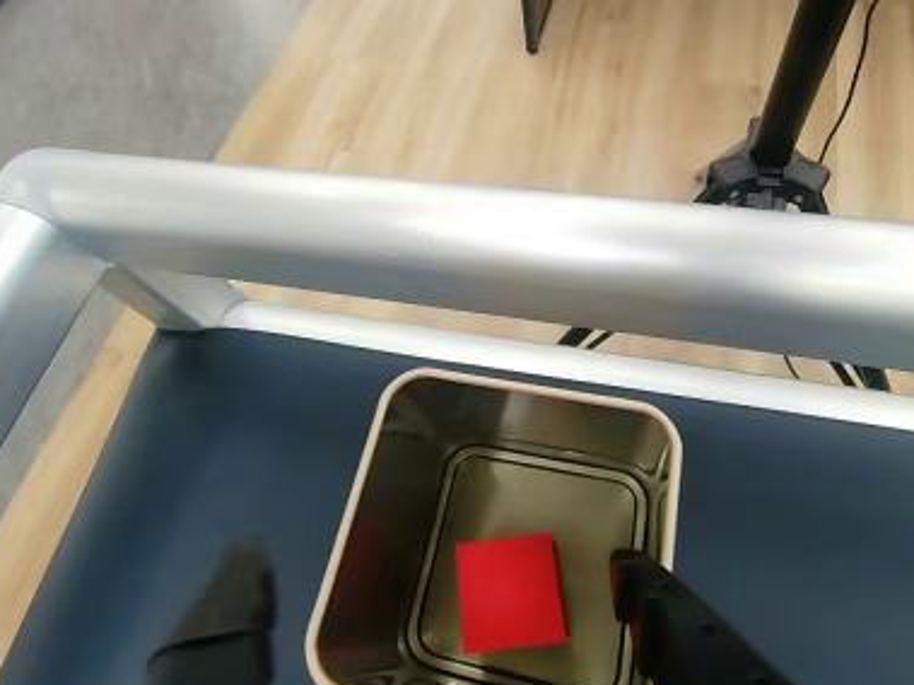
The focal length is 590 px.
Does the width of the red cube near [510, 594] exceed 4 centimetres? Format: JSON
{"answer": false}
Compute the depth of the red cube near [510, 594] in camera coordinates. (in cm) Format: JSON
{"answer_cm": 17.4}
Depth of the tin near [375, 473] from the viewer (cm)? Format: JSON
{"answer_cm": 14.9}
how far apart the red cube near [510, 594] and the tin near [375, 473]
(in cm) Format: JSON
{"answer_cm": 5.9}
